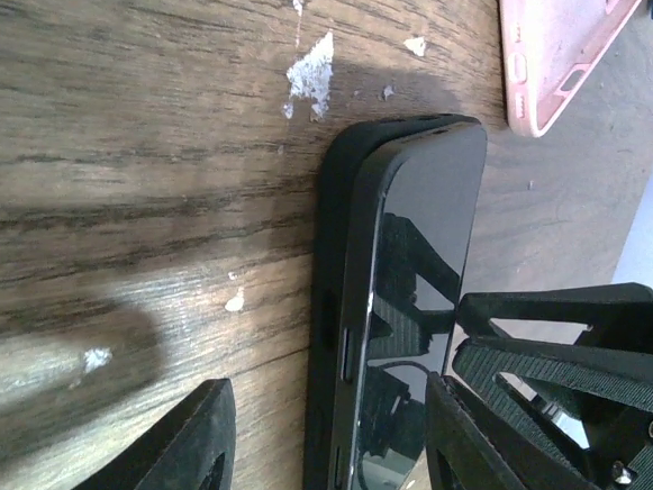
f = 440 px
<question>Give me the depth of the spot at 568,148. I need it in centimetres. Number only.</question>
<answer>26.9</answer>
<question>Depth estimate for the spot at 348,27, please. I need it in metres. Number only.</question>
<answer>0.107</answer>
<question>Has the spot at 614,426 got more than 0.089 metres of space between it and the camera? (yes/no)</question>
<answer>Yes</answer>
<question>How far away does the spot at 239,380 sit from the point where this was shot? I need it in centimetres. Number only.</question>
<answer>11.8</answer>
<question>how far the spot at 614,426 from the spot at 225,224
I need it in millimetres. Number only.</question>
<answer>154</answer>
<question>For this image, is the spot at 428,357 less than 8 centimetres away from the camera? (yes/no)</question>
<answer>No</answer>
